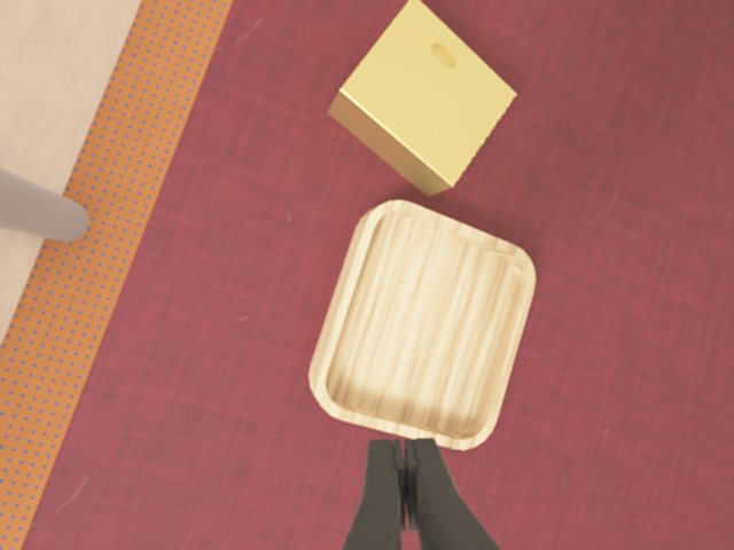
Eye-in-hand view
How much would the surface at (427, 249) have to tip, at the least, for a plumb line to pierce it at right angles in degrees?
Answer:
0°
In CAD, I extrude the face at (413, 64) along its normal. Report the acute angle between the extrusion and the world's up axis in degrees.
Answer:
0°
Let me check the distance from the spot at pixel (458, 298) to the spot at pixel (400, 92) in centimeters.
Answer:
13 centimetres
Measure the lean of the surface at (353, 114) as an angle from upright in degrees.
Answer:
0°
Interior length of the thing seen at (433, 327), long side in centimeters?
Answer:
12 centimetres
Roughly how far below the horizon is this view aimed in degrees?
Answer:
74°
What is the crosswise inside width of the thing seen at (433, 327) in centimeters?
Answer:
11 centimetres
